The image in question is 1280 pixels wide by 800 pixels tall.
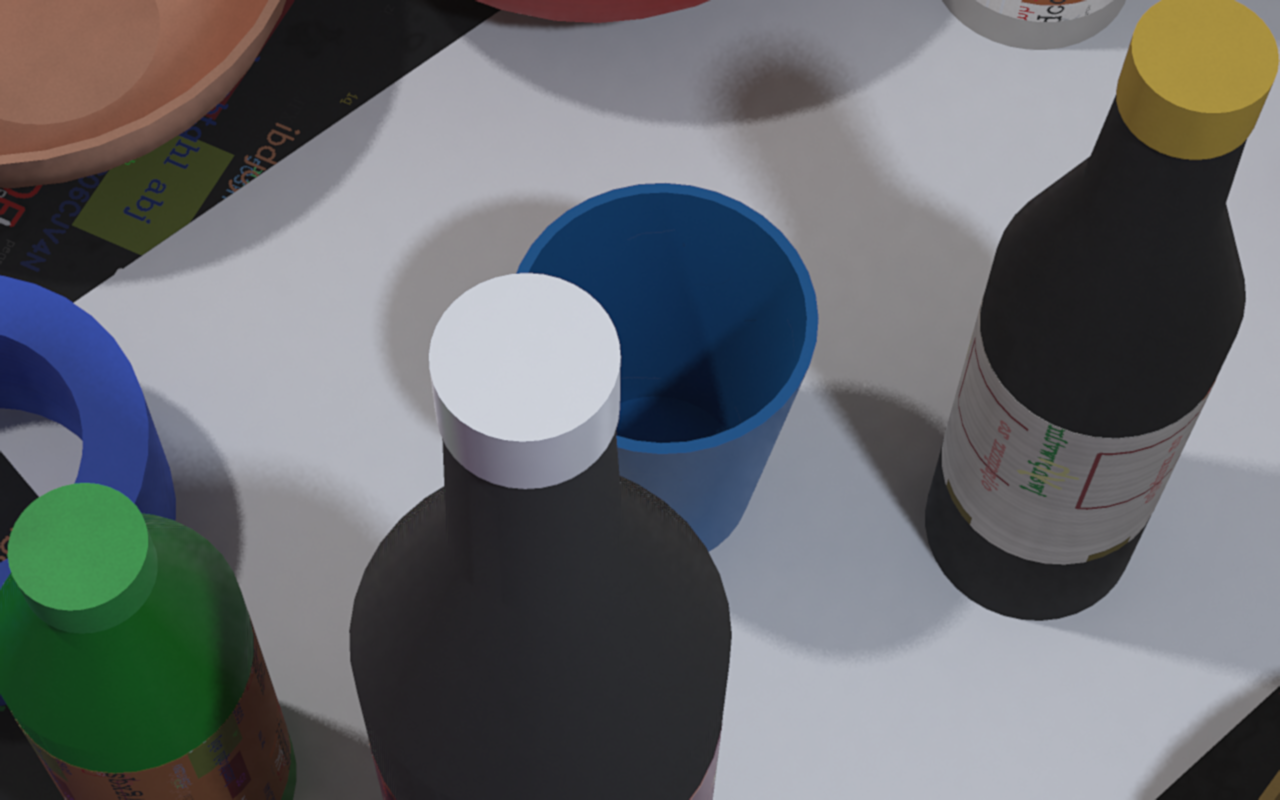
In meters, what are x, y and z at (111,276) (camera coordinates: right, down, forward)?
(-0.159, -0.037, 0.737)

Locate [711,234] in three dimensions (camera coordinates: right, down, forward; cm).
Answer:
(1.9, -4.4, 64.9)

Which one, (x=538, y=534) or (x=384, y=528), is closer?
(x=538, y=534)

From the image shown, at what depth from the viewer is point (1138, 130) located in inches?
19.93

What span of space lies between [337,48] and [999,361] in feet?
0.923

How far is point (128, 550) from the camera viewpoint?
0.526m

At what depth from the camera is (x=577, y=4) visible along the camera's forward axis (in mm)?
714

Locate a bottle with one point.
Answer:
(538,582)

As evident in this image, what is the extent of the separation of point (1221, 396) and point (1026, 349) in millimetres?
172

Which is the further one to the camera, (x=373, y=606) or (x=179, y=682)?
(x=179, y=682)

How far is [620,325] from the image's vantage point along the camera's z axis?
683mm

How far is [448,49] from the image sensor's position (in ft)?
2.546

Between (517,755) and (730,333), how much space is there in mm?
241

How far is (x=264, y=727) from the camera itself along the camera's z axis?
23.90 inches

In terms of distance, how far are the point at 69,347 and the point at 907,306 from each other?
0.246 m

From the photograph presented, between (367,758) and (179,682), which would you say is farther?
(367,758)

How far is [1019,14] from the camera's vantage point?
2.507 feet

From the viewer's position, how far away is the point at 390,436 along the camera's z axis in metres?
0.713
